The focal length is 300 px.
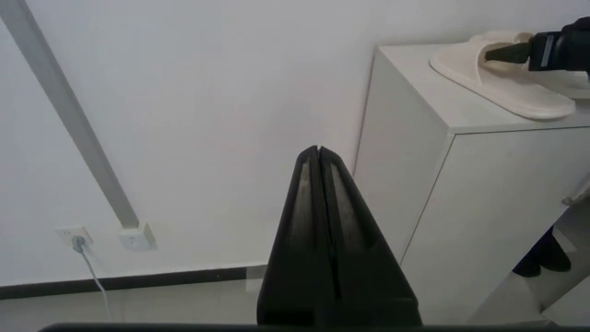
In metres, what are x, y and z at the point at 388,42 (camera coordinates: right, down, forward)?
(0.186, -0.251, 0.594)

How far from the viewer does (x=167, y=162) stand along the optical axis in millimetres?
730

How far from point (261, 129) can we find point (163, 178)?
285 mm

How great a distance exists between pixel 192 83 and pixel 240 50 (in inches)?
4.72

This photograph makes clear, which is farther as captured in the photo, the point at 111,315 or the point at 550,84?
the point at 111,315

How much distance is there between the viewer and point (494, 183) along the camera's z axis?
1.430 ft

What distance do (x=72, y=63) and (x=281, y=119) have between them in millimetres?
415

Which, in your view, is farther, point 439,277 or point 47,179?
point 47,179

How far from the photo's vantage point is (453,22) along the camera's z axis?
585 mm

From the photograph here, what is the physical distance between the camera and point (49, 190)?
29.73 inches

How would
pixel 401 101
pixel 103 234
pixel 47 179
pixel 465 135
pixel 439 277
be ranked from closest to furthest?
pixel 465 135, pixel 401 101, pixel 439 277, pixel 47 179, pixel 103 234

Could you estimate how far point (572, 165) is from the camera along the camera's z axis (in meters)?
0.425

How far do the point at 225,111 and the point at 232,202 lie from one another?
0.950 ft

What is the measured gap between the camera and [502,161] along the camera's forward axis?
1.339 feet

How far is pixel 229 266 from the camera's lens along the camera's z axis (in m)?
1.050

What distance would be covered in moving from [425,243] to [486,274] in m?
0.220

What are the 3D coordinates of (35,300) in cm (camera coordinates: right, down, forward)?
(-89.0, 44.7, 103.2)

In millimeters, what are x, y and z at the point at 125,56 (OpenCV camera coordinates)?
(-316, -212, 562)

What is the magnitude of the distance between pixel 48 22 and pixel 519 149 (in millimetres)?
767

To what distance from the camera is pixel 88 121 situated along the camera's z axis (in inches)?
25.12

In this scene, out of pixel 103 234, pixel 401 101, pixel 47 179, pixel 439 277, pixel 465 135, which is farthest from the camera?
pixel 103 234

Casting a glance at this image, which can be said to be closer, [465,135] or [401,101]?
[465,135]

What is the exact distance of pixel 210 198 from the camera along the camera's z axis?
2.703 ft
